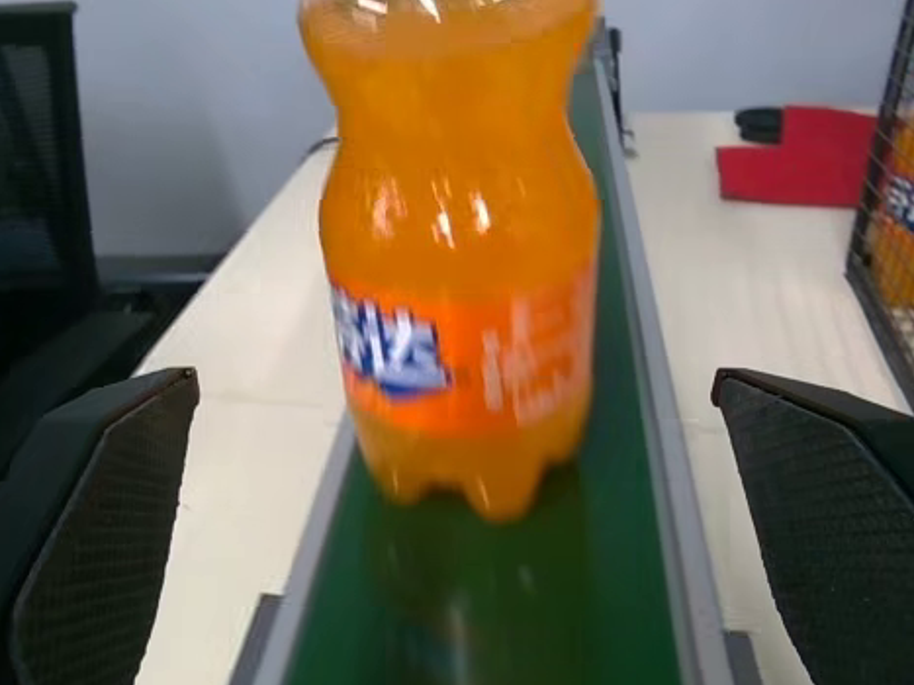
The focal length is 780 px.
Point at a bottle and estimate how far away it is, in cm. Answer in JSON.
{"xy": [449, 12], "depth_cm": 14.1}
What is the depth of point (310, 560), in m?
0.180
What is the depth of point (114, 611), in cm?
7.1
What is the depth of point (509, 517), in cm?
18.4
